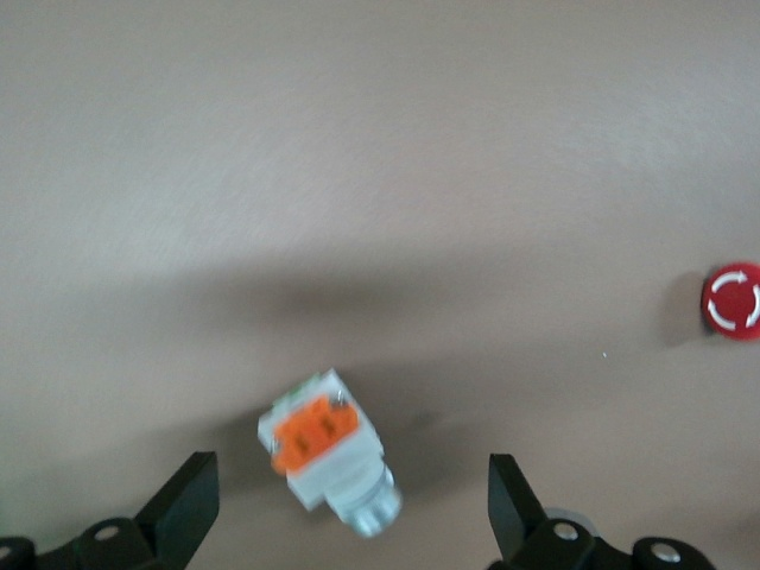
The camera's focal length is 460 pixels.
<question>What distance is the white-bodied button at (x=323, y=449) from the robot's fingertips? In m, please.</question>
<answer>Approx. 0.024 m</answer>
